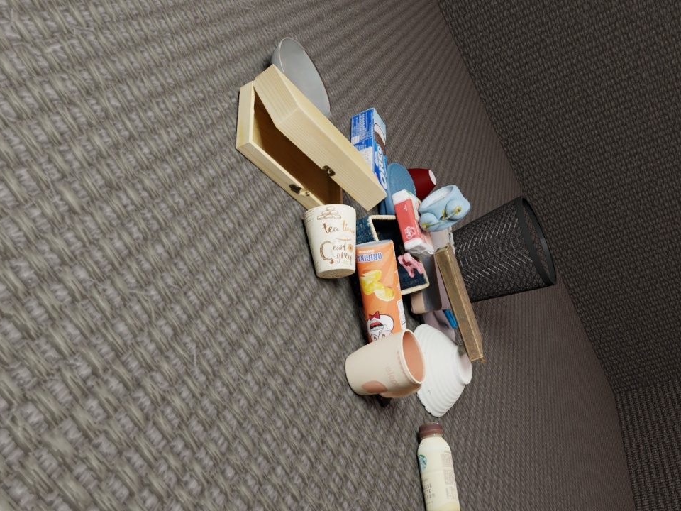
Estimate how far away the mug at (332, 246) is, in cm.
101.9
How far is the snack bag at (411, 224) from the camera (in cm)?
119.8
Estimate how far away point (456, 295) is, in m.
1.20
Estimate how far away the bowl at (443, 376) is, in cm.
123.3
